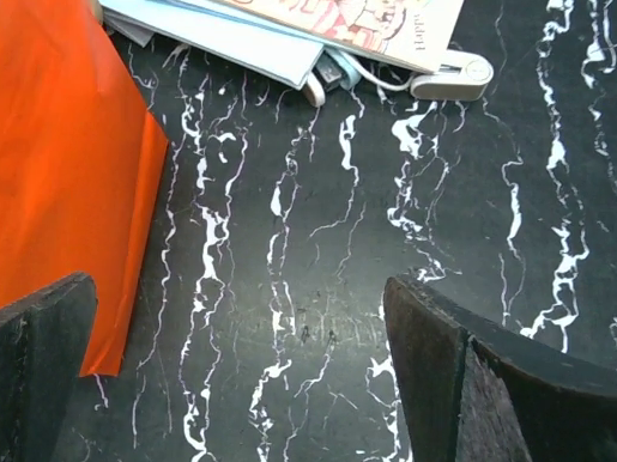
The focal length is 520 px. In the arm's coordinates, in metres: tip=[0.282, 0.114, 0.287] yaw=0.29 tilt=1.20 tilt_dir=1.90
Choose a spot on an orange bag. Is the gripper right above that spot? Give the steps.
Orange bag: at (24, 208)
Spot straight below the gripper: (290, 357)
Error right in the picture ≈ -0.109 m
Error up in the picture ≈ 0.053 m
Picture right, in the arm's axes = (cos(yaw), sin(yaw)) = (cos(0.29), sin(0.29)) = (0.958, 0.286)
Picture up, in the arm's axes = (-sin(yaw), cos(yaw)) = (-0.286, 0.958)
Move = error right · picture right + error up · picture up = -0.109 · (0.958, 0.286) + 0.053 · (-0.286, 0.958) = (-0.120, 0.020) m
Goal = tip + move = (0.282, 0.114) + (-0.120, 0.020) = (0.162, 0.134) m
Length of the move = √((-0.120)² + 0.020²) = 0.122 m
Lined up (within 0.02 m)? 0.122 ≥ 0.02, so no
